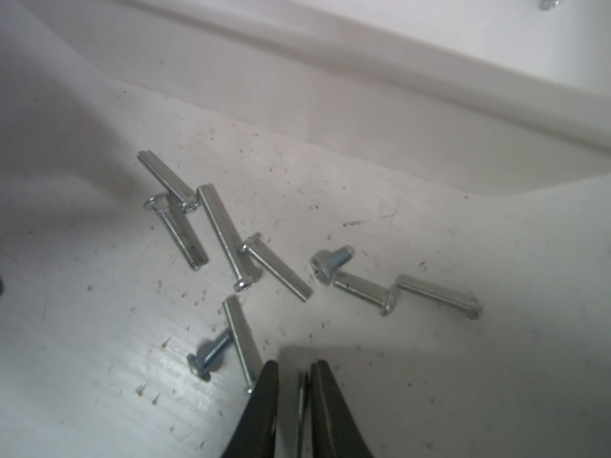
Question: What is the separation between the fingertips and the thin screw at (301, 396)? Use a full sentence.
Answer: The gap between the jaw tips and the thin screw at (301, 396) is about 1.0 cm.

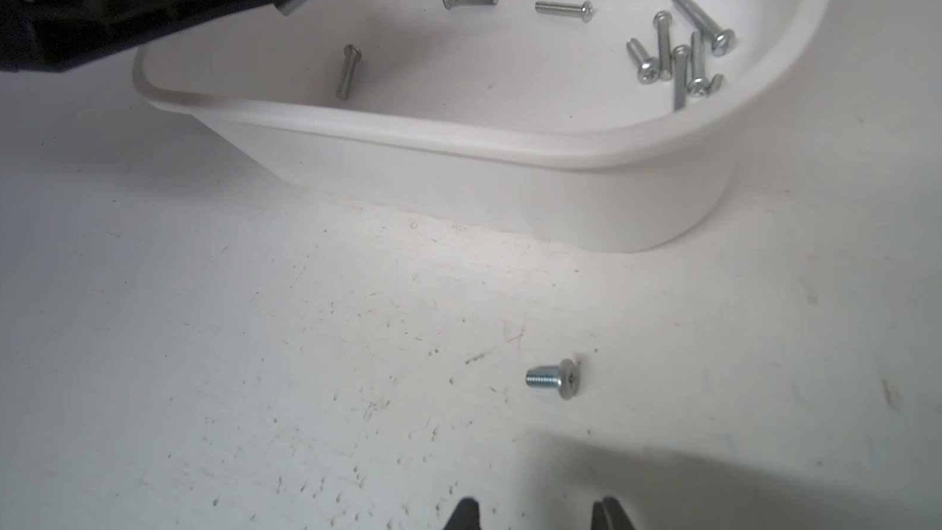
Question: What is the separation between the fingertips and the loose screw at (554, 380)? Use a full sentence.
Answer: The gap between the jaw tips and the loose screw at (554, 380) is about 4.4 cm.

